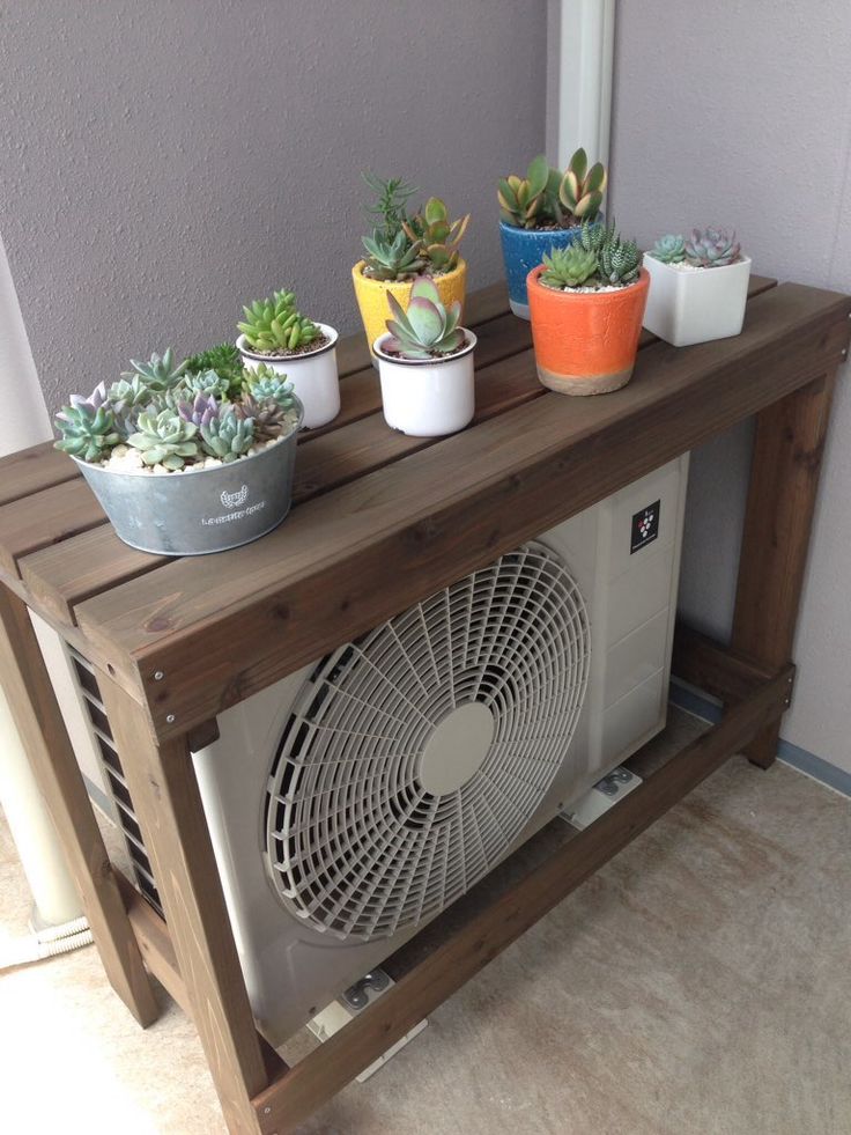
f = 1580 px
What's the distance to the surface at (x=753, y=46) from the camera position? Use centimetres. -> 183.0 cm
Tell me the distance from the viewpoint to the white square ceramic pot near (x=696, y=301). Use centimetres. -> 171.4 cm
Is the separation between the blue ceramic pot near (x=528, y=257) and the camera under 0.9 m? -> No
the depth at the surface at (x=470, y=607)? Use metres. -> 1.654 m
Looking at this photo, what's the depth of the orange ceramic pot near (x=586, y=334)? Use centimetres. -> 159.2 cm
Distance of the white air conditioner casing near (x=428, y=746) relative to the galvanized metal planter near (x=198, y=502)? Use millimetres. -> 441 mm
